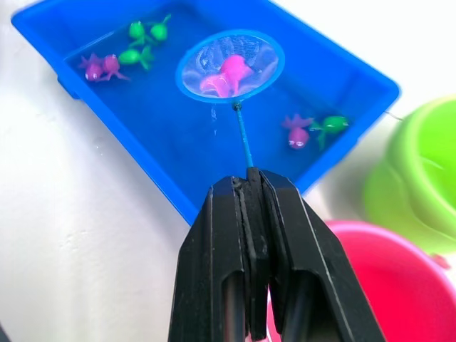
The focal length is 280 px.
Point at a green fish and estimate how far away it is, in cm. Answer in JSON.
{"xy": [130, 57], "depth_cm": 30.4}
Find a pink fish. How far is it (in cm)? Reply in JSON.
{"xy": [298, 137], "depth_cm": 25.5}
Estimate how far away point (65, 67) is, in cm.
24.6
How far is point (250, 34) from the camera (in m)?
0.20
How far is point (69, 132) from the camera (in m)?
0.29
